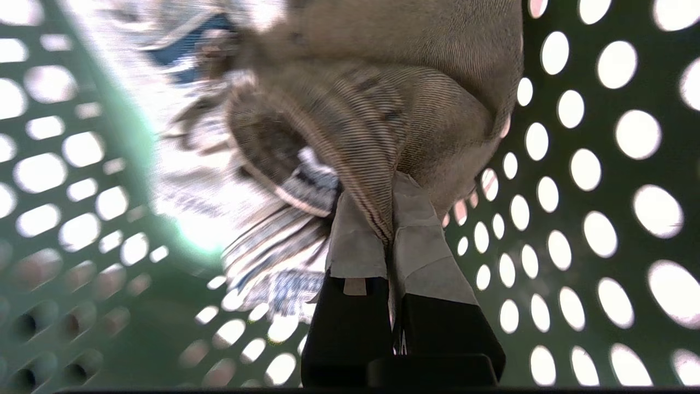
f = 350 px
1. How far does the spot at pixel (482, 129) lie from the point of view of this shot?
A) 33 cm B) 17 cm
B) 17 cm
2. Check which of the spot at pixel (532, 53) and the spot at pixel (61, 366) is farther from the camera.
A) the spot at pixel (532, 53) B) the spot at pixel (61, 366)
B) the spot at pixel (61, 366)
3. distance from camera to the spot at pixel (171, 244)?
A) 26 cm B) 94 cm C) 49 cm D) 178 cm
A) 26 cm
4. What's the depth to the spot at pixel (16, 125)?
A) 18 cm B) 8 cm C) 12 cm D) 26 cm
A) 18 cm
